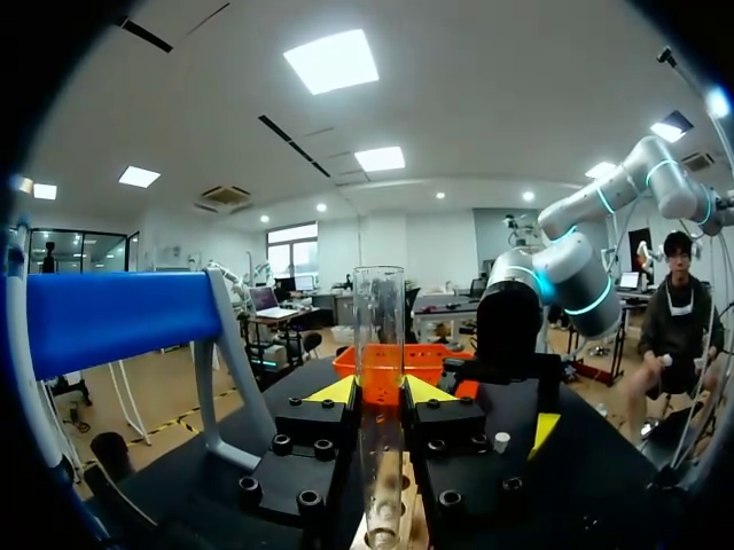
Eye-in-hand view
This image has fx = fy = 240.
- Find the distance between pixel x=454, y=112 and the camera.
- 191.7 cm.
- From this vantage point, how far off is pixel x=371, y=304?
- 8.2 cm.
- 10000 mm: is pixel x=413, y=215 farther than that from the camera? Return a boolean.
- False
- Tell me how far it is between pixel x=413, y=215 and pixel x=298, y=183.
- 262.7 cm.
